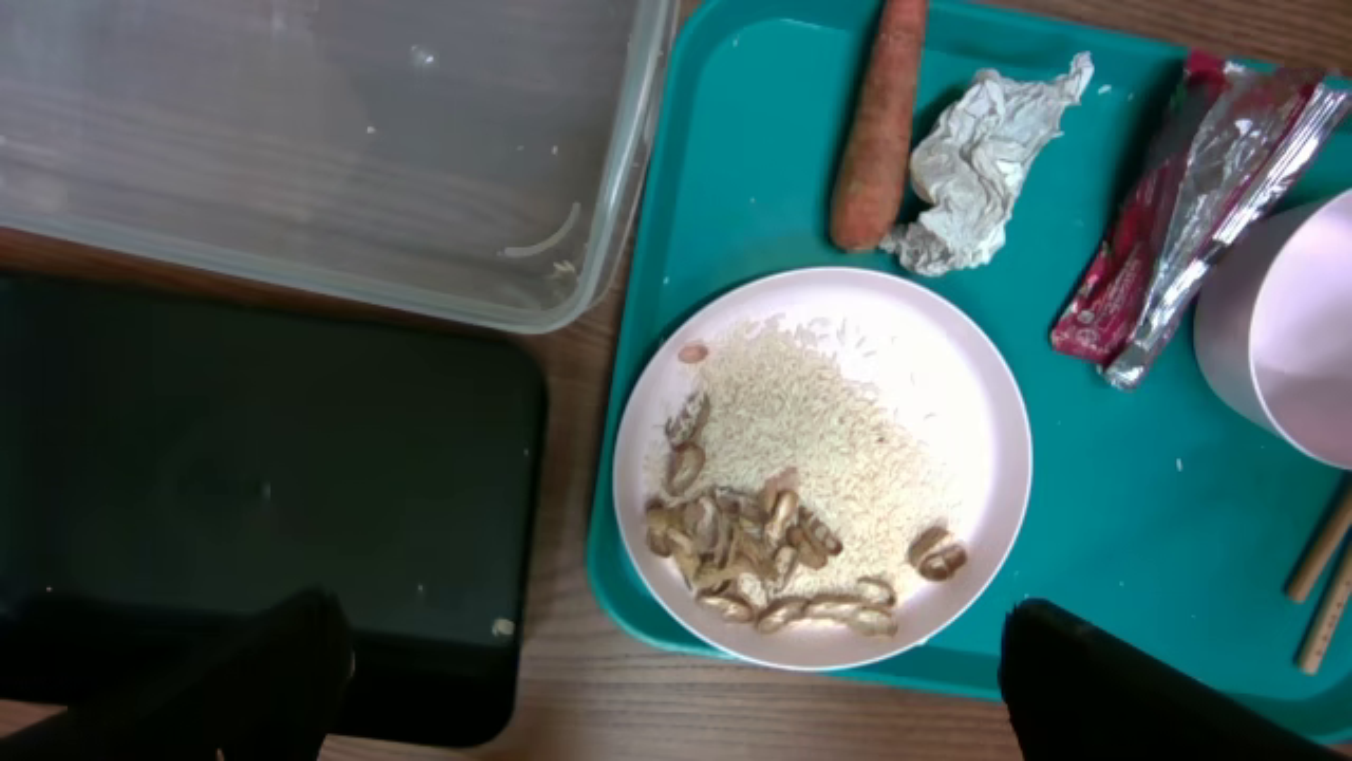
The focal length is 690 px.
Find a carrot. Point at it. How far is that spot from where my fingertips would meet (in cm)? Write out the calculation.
Where the fingertips would meet: pixel (670, 625), depth ≈ 9.5 cm
Carrot: pixel (871, 180), depth ≈ 27.4 cm
Ahead = object depth - fingertip depth = 27.4 - 9.5 = 17.9 cm
Right of the fingertips ≈ 7.8 cm
Down from the fingertips ≈ -11.5 cm
Straight-line distance = √(ahead² + right² + down²) = √(17.9² + 7.8² + (-11.5)²) = 22.7 cm
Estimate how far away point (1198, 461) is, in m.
0.33
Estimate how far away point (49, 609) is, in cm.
32.5
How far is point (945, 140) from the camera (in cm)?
27.2
